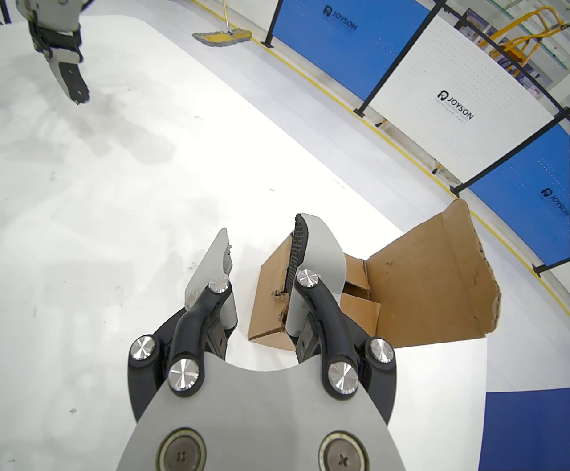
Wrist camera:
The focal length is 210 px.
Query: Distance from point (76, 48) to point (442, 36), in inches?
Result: 108.8
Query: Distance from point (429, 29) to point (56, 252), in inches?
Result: 113.5
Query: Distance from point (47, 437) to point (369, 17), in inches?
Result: 117.9
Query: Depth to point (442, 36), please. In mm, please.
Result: 1633
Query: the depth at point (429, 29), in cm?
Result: 165.2
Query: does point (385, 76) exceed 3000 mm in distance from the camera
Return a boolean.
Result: false
